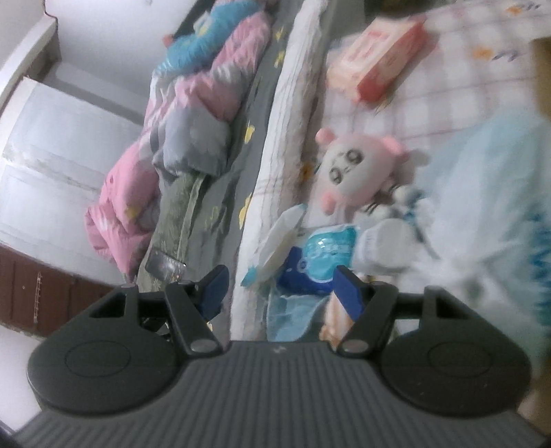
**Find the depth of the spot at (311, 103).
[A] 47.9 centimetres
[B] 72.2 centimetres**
[A]

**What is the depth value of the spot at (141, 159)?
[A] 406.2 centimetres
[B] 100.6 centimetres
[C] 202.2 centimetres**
[B]

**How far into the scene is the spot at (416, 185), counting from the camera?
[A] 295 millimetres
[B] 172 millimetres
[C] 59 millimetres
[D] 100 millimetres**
[A]

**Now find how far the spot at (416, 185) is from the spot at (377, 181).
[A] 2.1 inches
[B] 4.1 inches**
[A]

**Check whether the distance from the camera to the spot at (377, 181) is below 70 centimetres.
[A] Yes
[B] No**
[A]

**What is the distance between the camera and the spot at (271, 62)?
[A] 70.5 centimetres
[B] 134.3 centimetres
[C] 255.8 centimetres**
[A]

